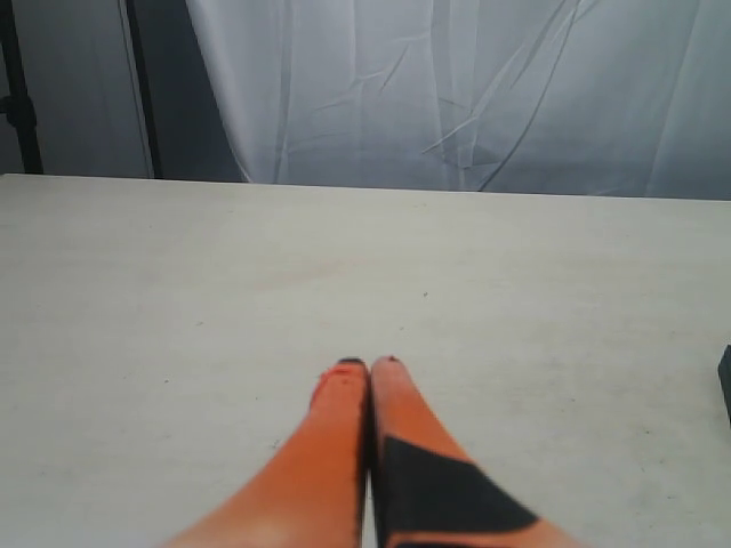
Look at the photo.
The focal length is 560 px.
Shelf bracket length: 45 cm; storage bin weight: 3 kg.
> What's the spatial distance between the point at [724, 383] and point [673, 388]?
They're about 3.4 centimeters apart.
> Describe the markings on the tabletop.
The pale tabletop has small dark specks scattered across it.
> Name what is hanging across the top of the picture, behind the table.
It is a pale grey-white curtain or sheet with creases in it.
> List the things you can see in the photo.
I can see a pale tabletop, orange and black gripper fingers, a pale grey-white curtain, a dark pole, and part of a dark object at the right edge.
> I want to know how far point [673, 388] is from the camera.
Estimated at 39.8 centimeters.
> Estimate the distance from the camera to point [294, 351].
It's roughly 41.6 centimeters from the lens.
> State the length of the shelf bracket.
The shelf bracket is 45 cm long.
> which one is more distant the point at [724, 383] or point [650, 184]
It would be point [650, 184].
